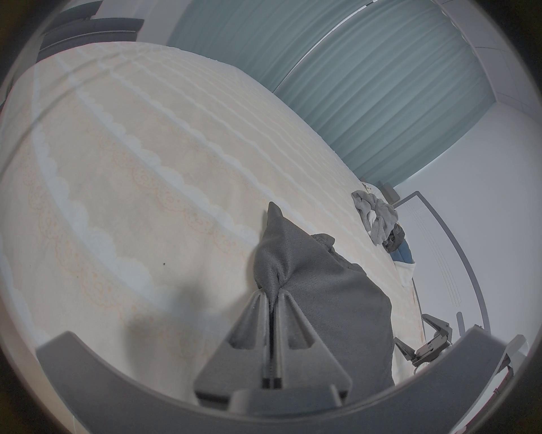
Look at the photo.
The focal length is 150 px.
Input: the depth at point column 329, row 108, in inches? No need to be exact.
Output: 46 in.
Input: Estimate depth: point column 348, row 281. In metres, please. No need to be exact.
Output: 0.17 m.
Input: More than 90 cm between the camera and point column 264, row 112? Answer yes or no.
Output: No.
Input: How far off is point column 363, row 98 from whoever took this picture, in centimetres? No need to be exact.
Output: 99 cm.
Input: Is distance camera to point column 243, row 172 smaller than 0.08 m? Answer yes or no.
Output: No.
